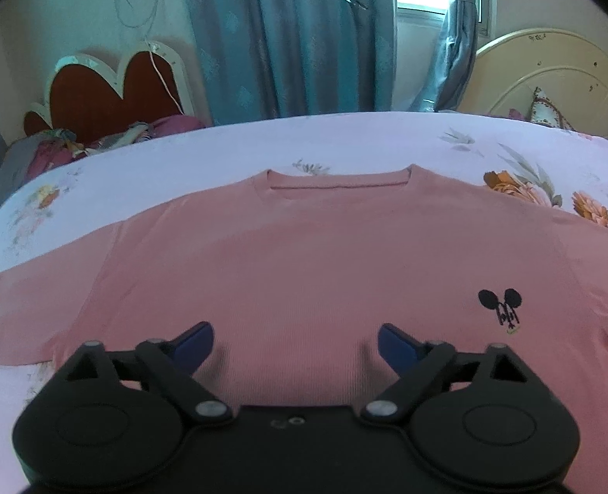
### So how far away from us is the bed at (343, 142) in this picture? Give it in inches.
approximately 15.0 inches

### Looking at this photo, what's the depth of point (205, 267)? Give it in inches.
approximately 9.5 inches

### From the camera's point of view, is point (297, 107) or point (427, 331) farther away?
point (297, 107)

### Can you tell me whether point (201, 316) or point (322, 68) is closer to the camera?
point (201, 316)

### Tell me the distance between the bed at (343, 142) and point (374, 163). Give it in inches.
approximately 2.7 inches

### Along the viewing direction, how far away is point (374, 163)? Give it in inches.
approximately 13.3 inches

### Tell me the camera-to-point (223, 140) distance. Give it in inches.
approximately 16.9 inches

